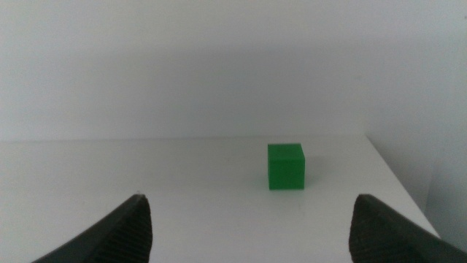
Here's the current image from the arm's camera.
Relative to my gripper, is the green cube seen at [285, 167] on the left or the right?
right

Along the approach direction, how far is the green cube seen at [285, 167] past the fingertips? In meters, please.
0.315

